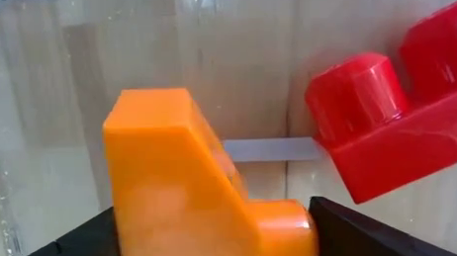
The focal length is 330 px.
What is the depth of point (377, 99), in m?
0.094
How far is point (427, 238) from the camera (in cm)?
13.8
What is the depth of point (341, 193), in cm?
13.4
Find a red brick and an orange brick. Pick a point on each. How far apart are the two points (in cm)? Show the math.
Red brick: at (419, 94), depth ≈ 9.7 cm
Orange brick: at (171, 203), depth ≈ 7.8 cm
Offset in the image plane ≈ 7.9 cm
Depth offset = 9.7 − 7.8 = 1.9 cm
Total distance = √(offset in the image plane² + depth offset²) = √(7.9² + 1.9²) = 8.1 cm
